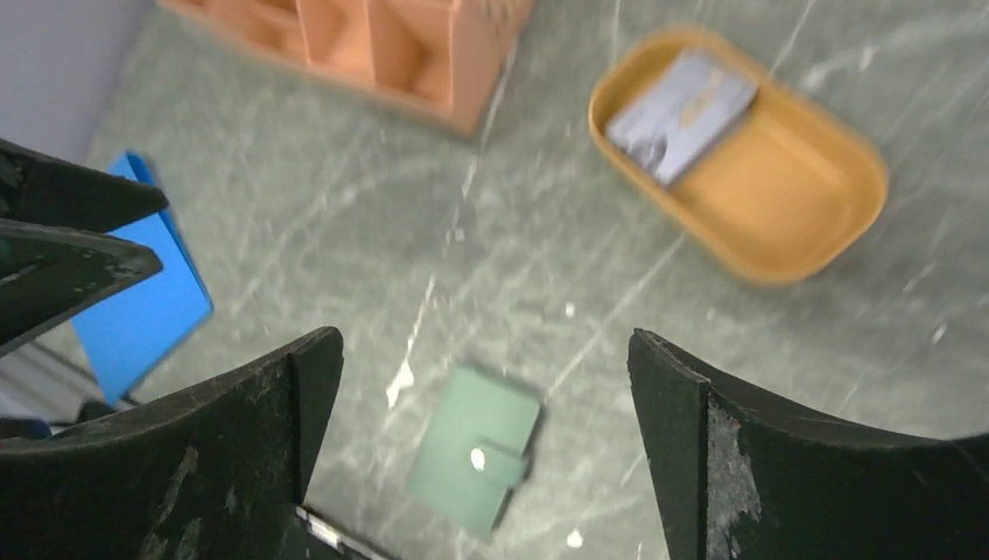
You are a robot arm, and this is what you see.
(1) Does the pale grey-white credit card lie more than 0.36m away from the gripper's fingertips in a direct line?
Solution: no
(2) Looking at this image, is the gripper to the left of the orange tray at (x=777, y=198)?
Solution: yes
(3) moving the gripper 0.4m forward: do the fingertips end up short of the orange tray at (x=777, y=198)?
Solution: no
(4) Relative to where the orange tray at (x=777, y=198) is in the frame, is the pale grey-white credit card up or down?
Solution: up
